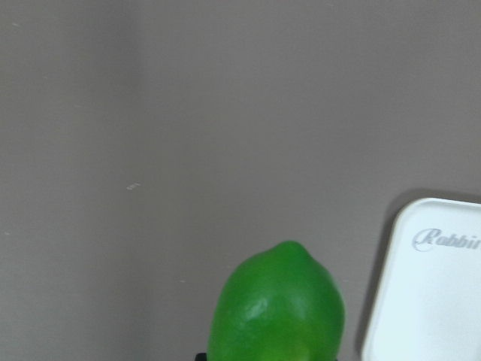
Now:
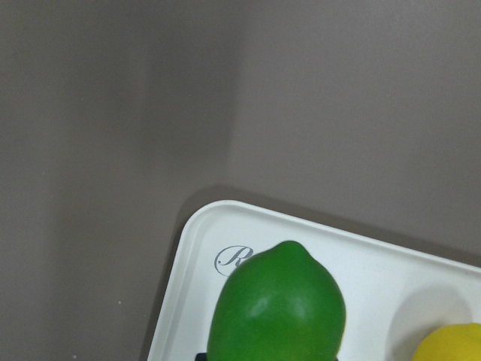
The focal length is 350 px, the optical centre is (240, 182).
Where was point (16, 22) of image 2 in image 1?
[280, 100]
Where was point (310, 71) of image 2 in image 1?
out of view
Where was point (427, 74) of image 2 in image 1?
out of view
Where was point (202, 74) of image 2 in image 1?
[408, 115]
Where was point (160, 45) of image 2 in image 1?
[378, 100]
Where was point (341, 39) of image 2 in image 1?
out of view
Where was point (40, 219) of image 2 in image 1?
[298, 232]
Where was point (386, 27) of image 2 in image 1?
out of view
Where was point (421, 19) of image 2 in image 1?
out of view
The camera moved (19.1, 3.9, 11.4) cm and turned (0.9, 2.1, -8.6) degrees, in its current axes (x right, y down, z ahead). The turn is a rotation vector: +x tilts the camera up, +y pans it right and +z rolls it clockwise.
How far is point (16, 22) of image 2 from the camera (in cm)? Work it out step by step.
Same point in image 1: (280, 100)
Lens distortion: small
Without the rotation = (280, 100) rotated by (-0.9, -2.1, 8.6) degrees = (278, 112)
Disparity in x = 278 − 16 = 262 px
Pixels from centre = 278 − 240 = 38 px
Depth = (focal length × move right − pixels from centre × move ahead) ÷ disparity = (350 × 19.1 − 38 × 11.4) ÷ 262 = (6685 − 433.2) ÷ 262 = 6251.8 ÷ 262 = 23.9 cm
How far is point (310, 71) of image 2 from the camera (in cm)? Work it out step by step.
Same point in image 1: out of view, so can't triangulate
Depth ≈ 24.8 cm
